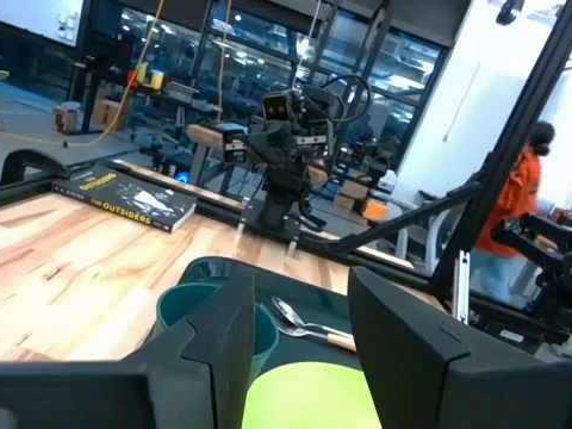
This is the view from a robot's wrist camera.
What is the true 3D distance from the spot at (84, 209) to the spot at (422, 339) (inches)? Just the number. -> 24.7
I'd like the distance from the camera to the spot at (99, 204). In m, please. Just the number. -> 0.610
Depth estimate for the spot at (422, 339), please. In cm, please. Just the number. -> 6.6
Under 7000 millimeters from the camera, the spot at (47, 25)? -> Yes.
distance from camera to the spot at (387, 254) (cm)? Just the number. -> 88.0
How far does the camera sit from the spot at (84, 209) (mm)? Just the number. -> 590
